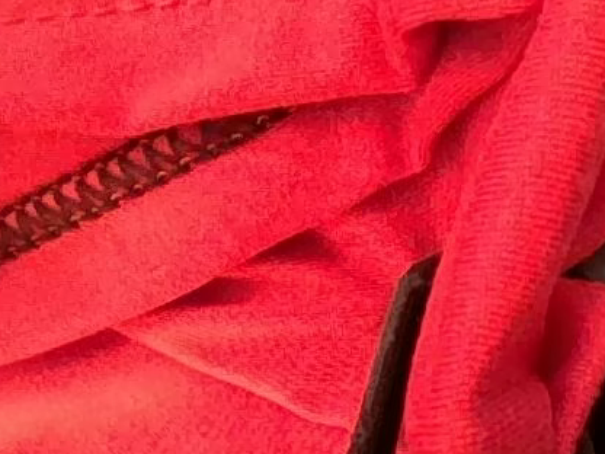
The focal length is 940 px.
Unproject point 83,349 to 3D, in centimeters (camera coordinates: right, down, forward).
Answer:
(-3.1, 1.8, 13.6)

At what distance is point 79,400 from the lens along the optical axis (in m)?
0.138

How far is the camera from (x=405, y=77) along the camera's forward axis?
0.342 feet

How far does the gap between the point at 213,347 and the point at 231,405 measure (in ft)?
0.033

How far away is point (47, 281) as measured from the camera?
0.129m

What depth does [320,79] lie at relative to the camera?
10.7cm

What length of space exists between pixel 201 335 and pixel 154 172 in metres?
0.022

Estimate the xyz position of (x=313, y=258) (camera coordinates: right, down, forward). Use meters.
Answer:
(0.002, 0.004, 0.122)

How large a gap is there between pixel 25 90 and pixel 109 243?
0.021 m

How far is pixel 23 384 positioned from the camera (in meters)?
0.140

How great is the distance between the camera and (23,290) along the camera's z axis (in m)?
0.131

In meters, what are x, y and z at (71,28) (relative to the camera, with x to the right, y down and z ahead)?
(-0.027, -0.023, 0.117)

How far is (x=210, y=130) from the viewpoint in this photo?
0.118 meters

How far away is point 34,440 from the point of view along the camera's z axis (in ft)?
0.463

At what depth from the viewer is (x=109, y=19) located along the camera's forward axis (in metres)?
0.116
